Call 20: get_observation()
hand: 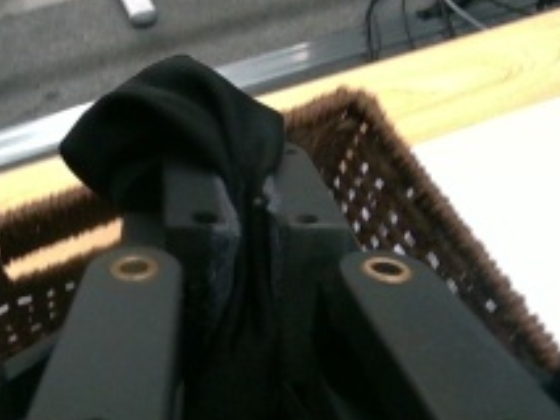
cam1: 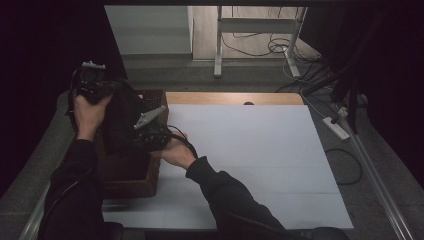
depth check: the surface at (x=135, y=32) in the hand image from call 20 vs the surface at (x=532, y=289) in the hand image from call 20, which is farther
The surface at (x=135, y=32) in the hand image from call 20.
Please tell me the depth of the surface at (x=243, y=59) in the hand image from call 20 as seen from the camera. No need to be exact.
~1.42 m.
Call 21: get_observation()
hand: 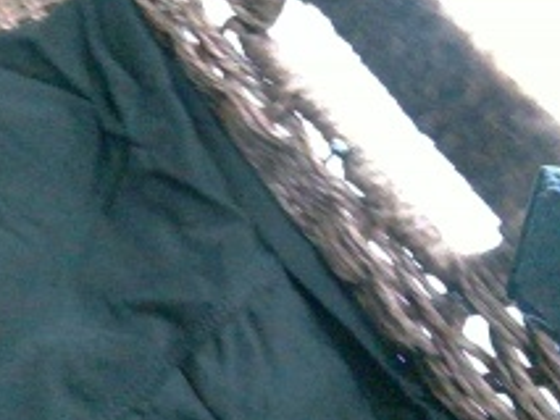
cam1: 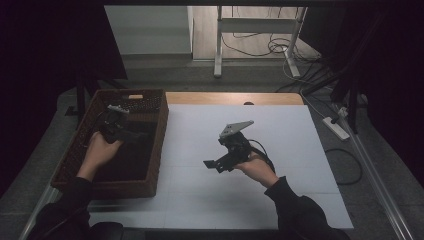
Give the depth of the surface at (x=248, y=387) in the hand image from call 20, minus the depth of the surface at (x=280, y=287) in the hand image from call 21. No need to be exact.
-0.09 m.
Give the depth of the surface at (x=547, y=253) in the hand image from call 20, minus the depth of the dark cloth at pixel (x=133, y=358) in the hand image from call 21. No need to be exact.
0.21 m.
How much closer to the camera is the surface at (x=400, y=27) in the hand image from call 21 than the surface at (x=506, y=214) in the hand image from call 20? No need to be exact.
0.26 m.
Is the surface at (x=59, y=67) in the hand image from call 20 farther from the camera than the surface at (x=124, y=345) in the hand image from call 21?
Yes.
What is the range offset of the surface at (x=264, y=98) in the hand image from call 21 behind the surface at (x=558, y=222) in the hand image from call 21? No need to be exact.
~0.08 m.
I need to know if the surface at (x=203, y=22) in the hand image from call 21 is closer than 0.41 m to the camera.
Yes.
